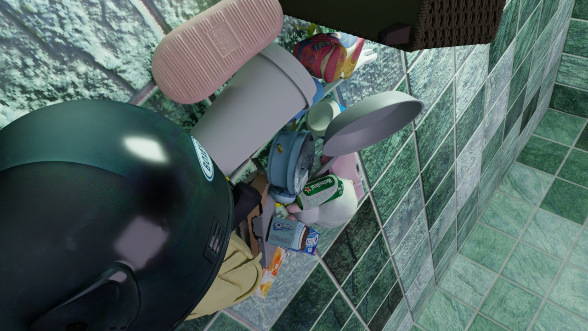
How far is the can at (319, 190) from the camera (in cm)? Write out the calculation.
Edges: (295, 201), (342, 181)
Real size across the line of sight: about 10.8 cm
Size in the image = sqrt((342 - 295)^2 + (201 - 181)^2) = 51 px
Focal length: about 420 px
Distance = focal length * real size / size in the image = 420 * 10.8 / 51 = 88.9 cm
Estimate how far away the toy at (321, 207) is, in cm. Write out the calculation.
Edges: (287, 206), (357, 205)
Real size across the line of sight: about 16.3 cm
Size in the image = sqrt((357 - 287)^2 + (206 - 205)^2) = 70 px
Distance = focal length * real size / size in the image = 420 * 16.3 / 70 = 97.8 cm
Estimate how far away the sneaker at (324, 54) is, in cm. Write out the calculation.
Edges: (292, 52), (361, 52)
Real size across the line of sight: about 12.7 cm
Size in the image = 361 - 292 = 69 px
Distance = focal length * real size / size in the image = 420 * 12.7 / 69 = 77.3 cm
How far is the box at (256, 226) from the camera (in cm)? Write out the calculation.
Edges: (261, 173), (262, 268)
Real size across the line of sight: about 18.8 cm
Size in the image = sqrt((262 - 261)^2 + (268 - 173)^2) = 95 px
Distance = focal length * real size / size in the image = 420 * 18.8 / 95 = 83.1 cm
